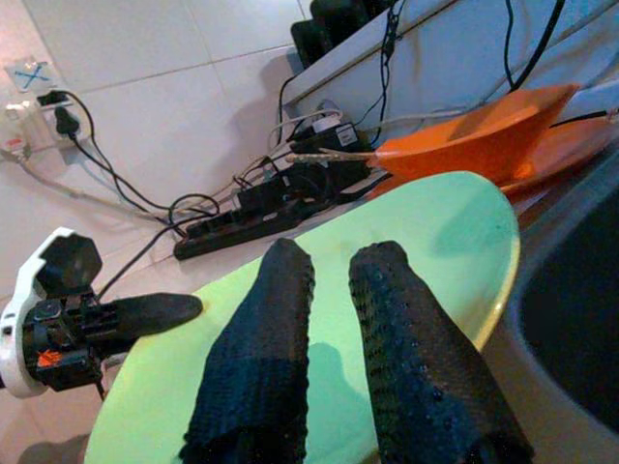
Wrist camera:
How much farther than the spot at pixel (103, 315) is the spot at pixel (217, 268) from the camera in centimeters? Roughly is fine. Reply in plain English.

The depth gap between the spot at pixel (103, 315) and the farther spot at pixel (217, 268) is 26 cm.

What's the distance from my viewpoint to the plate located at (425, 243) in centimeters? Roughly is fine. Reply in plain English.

The plate located at (425, 243) has a depth from the camera of 20 cm.

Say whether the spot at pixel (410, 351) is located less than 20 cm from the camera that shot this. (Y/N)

Y

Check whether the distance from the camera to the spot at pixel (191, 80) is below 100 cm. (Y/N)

Y

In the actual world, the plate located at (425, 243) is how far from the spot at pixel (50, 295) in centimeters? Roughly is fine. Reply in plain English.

The 3D distance between the plate located at (425, 243) and the spot at pixel (50, 295) comes to 26 cm.

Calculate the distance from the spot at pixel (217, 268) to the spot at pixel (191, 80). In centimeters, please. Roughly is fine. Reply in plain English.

A string stretched from the spot at pixel (217, 268) to the spot at pixel (191, 80) would measure 50 cm.

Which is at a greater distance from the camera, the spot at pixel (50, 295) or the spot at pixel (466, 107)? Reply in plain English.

Of the spot at pixel (50, 295) and the spot at pixel (466, 107), the more remote from the camera is the spot at pixel (466, 107).

